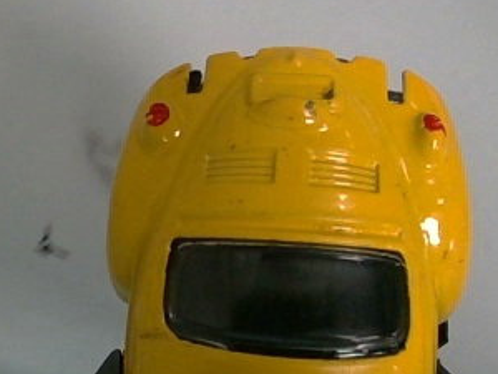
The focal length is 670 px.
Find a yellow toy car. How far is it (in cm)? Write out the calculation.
Location: (289, 226)
Opposite edges: (128, 325), (439, 325)
Size in pixels = 439 - 128 = 311 px
Physical size ≈ 3.7 cm
Distance = focal length * physical size / size in pixels = 670 * 3.7 / 311 = 8.0 cm
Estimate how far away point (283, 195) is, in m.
0.08
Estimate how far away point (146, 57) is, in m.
0.28
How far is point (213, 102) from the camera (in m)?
0.08
